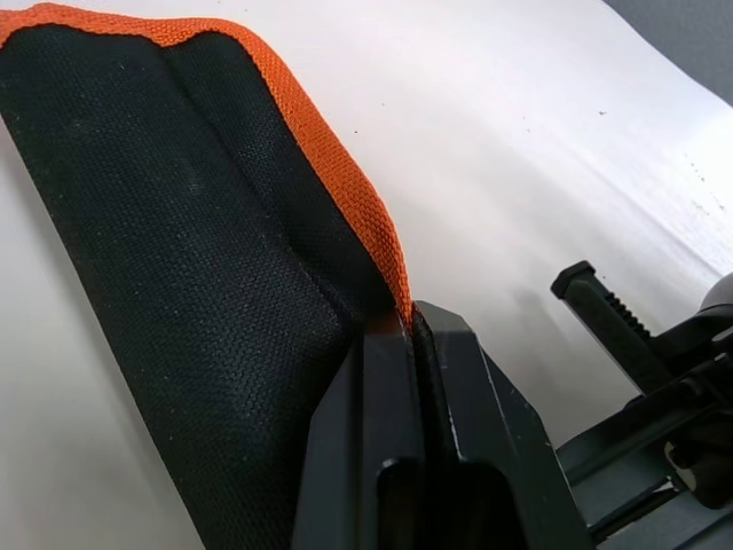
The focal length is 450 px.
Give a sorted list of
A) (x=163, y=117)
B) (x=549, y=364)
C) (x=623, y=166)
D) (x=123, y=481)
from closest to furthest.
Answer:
1. (x=123, y=481)
2. (x=163, y=117)
3. (x=549, y=364)
4. (x=623, y=166)

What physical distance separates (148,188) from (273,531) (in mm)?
71

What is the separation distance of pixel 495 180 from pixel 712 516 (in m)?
0.132

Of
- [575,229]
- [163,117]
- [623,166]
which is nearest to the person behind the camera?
[163,117]

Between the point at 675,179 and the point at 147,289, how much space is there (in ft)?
0.996

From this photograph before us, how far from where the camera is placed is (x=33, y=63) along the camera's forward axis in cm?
10.4

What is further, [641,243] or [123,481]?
[641,243]

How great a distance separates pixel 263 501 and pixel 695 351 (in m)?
0.115

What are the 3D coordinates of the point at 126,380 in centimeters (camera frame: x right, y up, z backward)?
(-4.8, -2.2, -9.0)

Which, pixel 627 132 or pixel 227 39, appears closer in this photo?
pixel 227 39

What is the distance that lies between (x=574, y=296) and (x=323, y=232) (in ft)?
0.274

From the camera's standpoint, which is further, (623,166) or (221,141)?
(623,166)

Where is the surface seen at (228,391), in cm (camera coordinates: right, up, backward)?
(-2.4, -2.1, -7.9)

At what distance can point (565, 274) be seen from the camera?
145mm

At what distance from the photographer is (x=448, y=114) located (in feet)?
0.658

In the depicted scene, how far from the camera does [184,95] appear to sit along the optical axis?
0.378 ft

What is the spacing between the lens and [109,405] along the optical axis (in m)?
0.092

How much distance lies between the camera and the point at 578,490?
0.096 m

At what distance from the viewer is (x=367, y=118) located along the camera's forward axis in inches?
6.80

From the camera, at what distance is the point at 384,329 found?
0.276 ft

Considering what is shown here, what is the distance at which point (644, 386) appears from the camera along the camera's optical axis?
12.1cm

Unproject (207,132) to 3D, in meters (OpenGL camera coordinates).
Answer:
(-0.040, 0.035, -0.112)

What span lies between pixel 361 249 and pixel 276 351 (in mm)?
32
